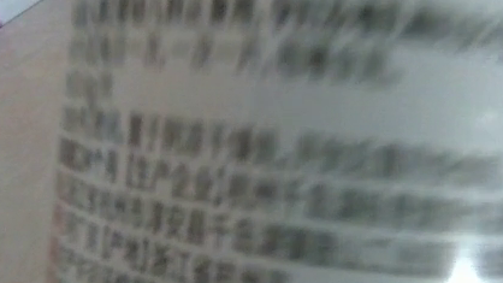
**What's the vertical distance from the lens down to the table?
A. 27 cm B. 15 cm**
A

